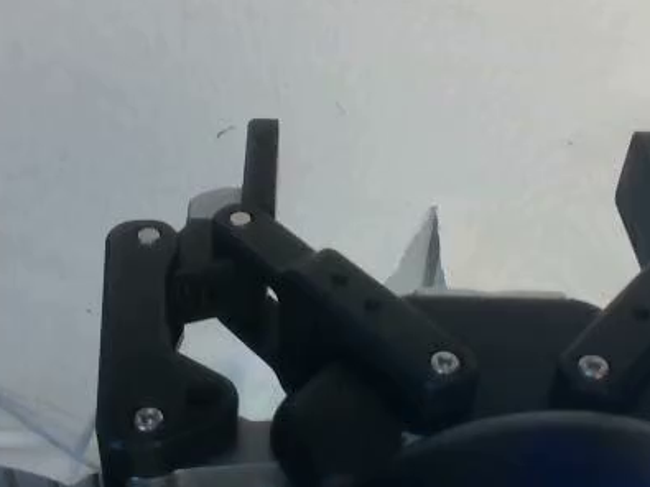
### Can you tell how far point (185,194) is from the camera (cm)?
70.3 centimeters

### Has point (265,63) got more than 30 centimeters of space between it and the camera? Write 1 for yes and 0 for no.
1

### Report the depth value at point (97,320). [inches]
31.5 inches

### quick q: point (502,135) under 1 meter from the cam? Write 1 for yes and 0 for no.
1

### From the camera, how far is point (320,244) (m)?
0.728 meters

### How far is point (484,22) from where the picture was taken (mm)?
599 millimeters

